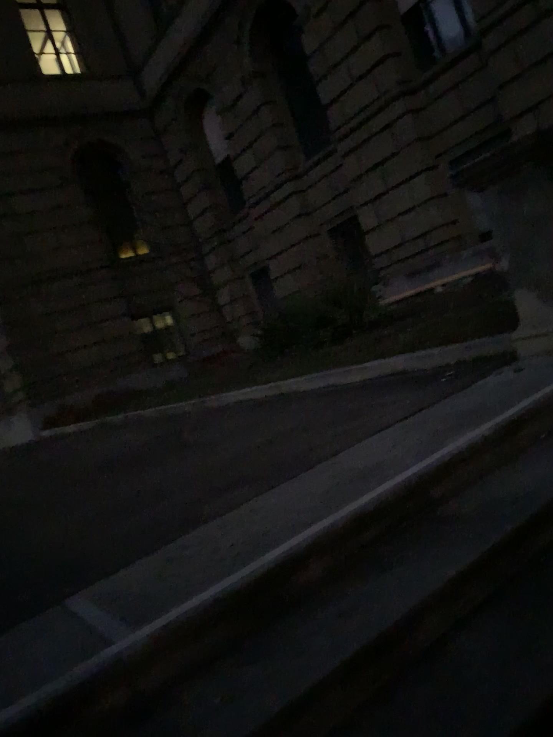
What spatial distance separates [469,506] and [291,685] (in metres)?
0.89

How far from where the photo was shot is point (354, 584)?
66.9 inches

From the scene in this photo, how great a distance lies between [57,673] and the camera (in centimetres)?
145

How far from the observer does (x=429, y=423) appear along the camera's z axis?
2.61 meters

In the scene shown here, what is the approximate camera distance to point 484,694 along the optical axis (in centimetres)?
133

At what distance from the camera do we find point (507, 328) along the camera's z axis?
387 cm

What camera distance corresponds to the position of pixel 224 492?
2748 mm

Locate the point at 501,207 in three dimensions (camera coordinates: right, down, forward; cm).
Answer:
(117, -79, 315)

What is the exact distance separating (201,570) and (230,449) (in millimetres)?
2060

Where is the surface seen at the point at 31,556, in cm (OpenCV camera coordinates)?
(-114, 91, 285)

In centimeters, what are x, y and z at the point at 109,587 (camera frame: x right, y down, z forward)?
(-53, 72, 194)

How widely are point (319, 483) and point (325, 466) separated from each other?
0.21 metres

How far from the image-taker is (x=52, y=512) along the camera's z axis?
12.8 ft

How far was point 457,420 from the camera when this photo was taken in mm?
2504

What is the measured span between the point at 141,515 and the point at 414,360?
2250 millimetres

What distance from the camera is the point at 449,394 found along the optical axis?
309cm
